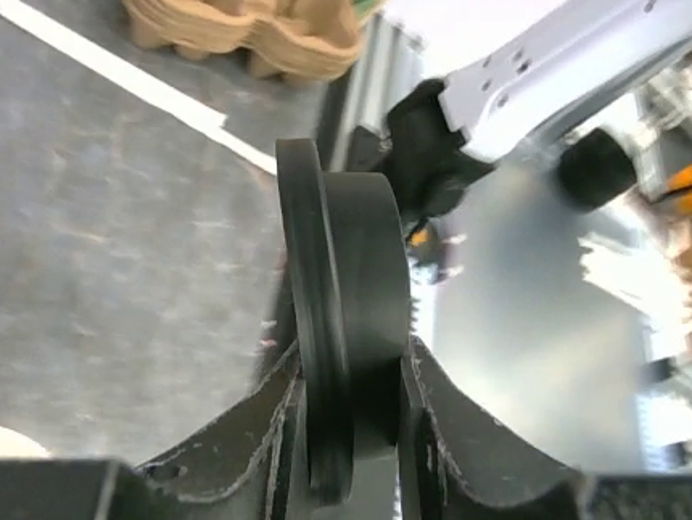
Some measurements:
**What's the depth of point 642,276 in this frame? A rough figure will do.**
approx. 0.89m

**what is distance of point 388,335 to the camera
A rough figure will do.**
approx. 0.13m

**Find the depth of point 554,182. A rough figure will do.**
approx. 0.85m

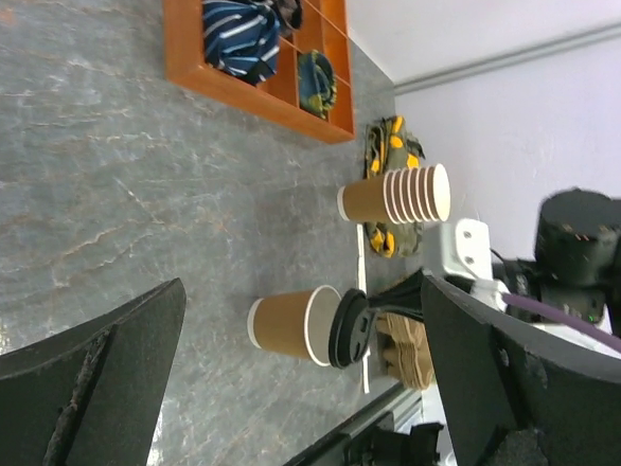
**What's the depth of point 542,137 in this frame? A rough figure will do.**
approx. 0.90m

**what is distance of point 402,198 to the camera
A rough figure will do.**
approx. 0.64m

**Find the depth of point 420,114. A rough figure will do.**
approx. 1.04m

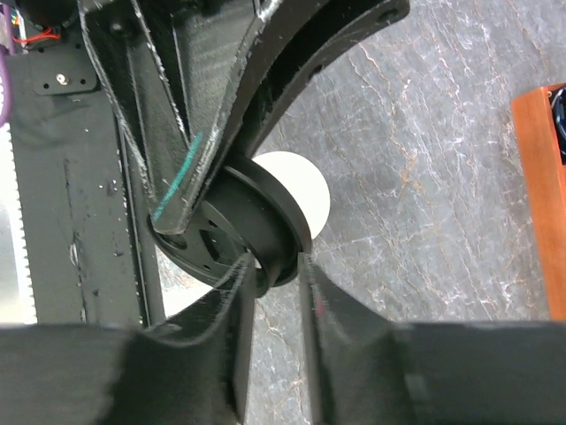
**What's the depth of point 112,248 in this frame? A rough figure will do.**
approx. 0.39m

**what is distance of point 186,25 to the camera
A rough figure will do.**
approx. 0.11m

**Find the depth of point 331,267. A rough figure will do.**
approx. 0.40m

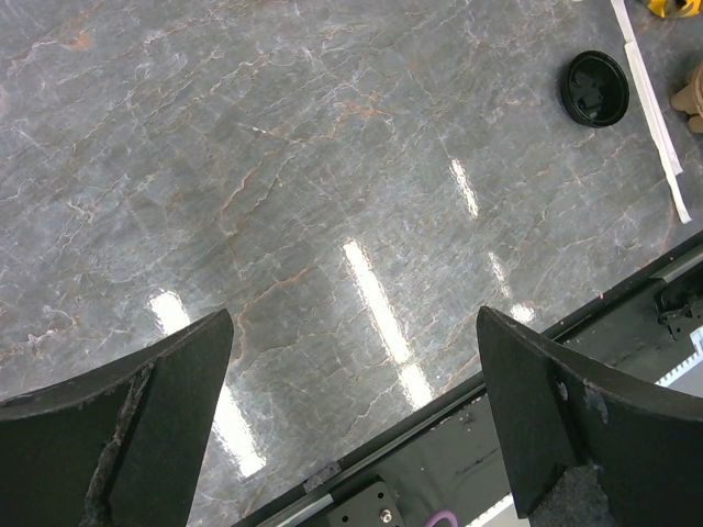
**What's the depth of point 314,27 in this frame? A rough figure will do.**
approx. 0.42m

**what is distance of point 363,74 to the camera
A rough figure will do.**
approx. 0.43m

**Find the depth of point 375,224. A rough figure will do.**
approx. 0.43m

